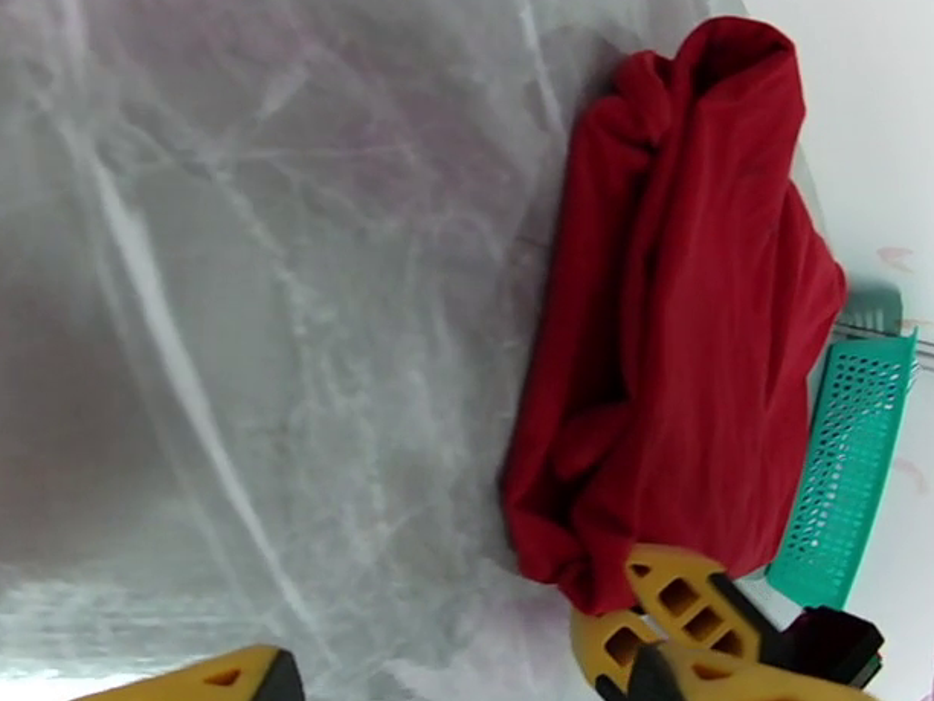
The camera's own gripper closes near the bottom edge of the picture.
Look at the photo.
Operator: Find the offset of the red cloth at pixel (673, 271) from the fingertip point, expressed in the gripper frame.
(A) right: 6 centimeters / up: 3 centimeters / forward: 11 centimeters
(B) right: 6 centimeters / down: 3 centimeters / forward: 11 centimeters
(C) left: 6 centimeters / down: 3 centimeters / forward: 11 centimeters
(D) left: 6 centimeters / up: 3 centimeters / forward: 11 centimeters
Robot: A
